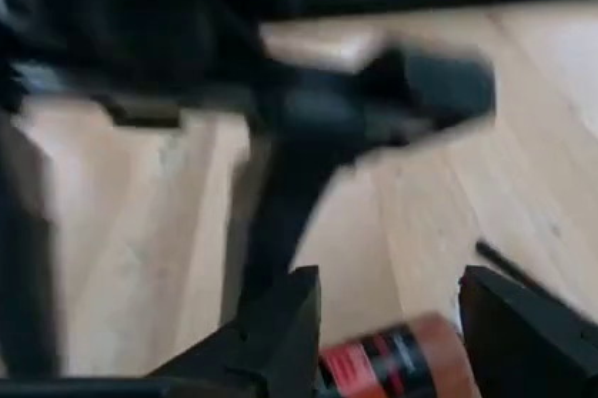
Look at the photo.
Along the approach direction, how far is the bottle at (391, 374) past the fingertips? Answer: ~1.7cm
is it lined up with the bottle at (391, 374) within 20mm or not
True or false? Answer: False
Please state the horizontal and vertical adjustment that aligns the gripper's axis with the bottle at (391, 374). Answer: 0.5cm right; 4.2cm down
